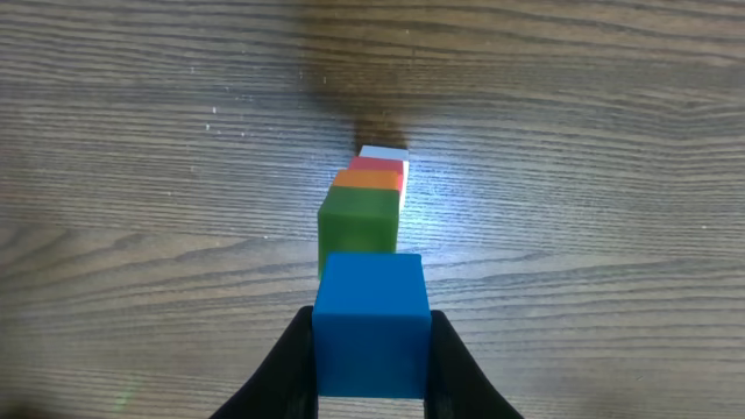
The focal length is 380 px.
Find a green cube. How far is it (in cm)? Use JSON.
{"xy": [359, 221], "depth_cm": 12.6}
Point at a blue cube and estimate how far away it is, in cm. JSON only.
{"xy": [370, 305], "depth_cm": 8.5}
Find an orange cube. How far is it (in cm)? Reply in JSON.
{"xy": [370, 179], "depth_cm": 15.6}
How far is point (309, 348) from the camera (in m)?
0.079
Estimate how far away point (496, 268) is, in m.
0.240
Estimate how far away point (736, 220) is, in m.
0.220
